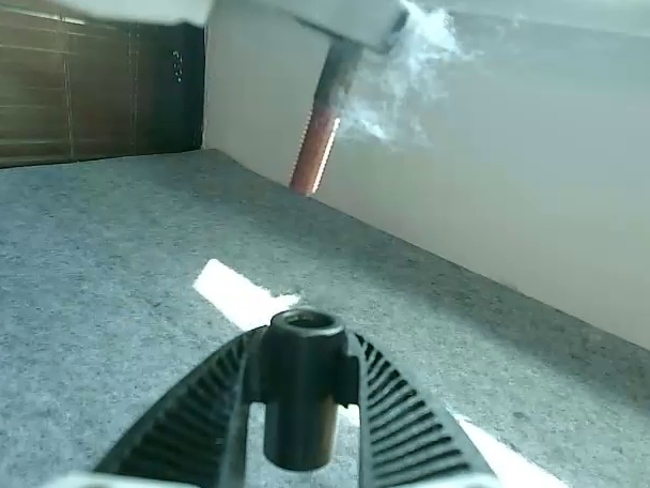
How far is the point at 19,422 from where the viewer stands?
0.26 m

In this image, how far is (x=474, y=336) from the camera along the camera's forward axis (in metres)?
0.40

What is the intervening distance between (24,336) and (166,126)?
1.519 feet

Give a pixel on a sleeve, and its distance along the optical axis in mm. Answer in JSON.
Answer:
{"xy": [298, 403], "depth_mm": 115}

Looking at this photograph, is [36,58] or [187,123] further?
[187,123]

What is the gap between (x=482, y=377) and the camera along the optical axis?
34.9 cm

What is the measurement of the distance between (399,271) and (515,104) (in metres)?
0.19

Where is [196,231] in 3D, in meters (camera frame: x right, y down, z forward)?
(-0.133, -0.013, 0.498)

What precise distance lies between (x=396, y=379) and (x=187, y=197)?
0.51 m

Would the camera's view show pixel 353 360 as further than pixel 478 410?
No

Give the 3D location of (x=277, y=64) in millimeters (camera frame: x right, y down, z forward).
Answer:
(-62, -232, 629)

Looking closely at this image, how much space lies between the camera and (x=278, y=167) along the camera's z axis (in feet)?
2.21

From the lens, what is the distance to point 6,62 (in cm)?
55.4

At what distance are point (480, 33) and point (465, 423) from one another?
1.126 feet

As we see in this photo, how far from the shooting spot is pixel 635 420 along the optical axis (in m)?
0.33

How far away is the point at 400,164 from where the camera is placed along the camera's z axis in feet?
1.77

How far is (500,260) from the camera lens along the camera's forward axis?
0.49 meters

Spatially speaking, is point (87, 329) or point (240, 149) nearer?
point (87, 329)
